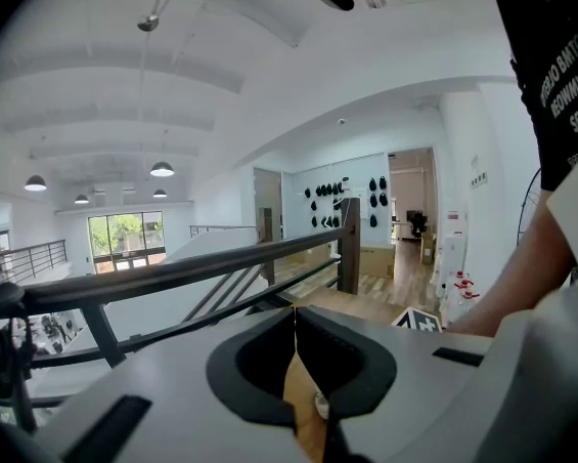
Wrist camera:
### Where along the depth axis is the surface at (430, 186), counting from the camera?
Options: 691 cm | 259 cm | 158 cm | 423 cm
423 cm

### Tell me if the surface at (332, 155) is nearer to the camera than 200 cm.
Options: Yes | No
No

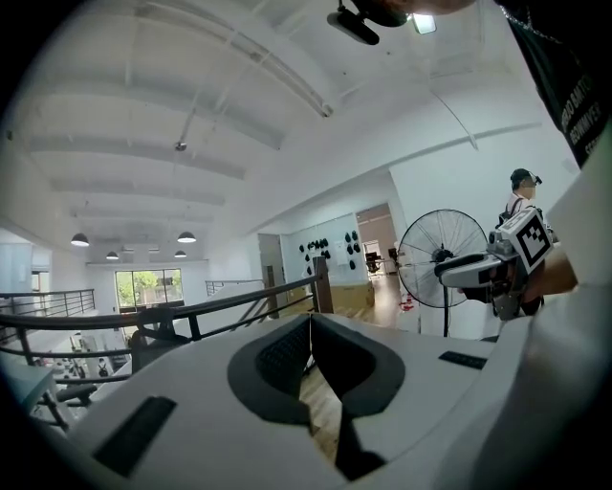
### Where along the depth axis is the surface at (412, 323), counting from the camera?
Options: 269 cm | 555 cm | 130 cm
130 cm

### Tell me if the surface at (248, 211) is nearer to the camera than 500 cm.
Options: Yes | No
Yes

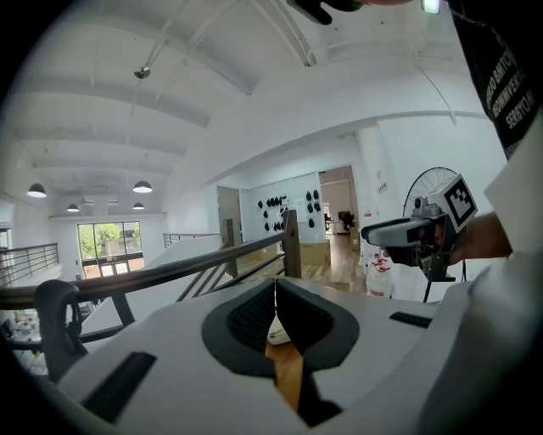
### Where along the depth axis is the surface at (220, 223), counting from the camera?
Options: 339 cm | 857 cm | 539 cm
339 cm

### Tell me if the surface at (242, 125) is nearer to the camera than 80 cm.
Options: No | Yes
No

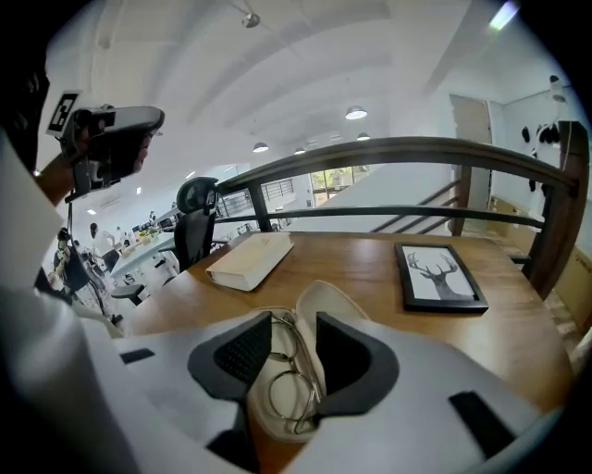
### Where along the depth axis is the surface at (222, 131), counting from the camera?
Options: 723 cm | 2458 cm | 392 cm | 1333 cm
392 cm

### Tell me if the surface at (350, 135) is nearer to the camera than 300 cm.
Options: No | Yes
No

